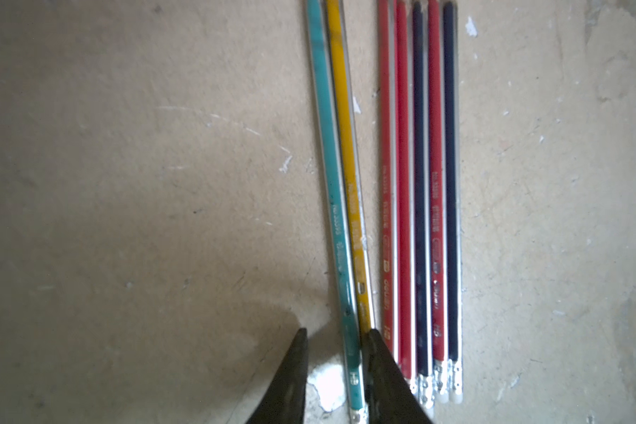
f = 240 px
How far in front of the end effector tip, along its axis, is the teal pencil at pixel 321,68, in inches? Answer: 1.8 inches
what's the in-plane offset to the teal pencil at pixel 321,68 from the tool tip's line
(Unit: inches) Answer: Left 0.2 inches, then up 3.6 inches
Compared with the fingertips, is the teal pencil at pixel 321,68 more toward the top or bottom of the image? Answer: Top
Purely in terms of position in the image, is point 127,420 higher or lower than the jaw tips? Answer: Lower
